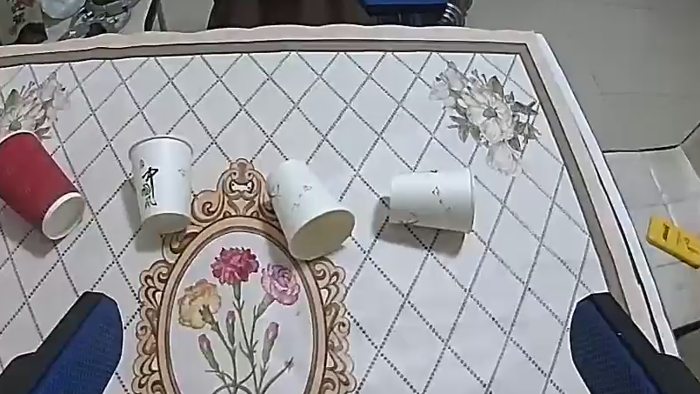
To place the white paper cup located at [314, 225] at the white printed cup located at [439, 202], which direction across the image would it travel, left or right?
right
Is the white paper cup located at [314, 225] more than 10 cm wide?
no
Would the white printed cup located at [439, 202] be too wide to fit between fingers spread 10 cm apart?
no
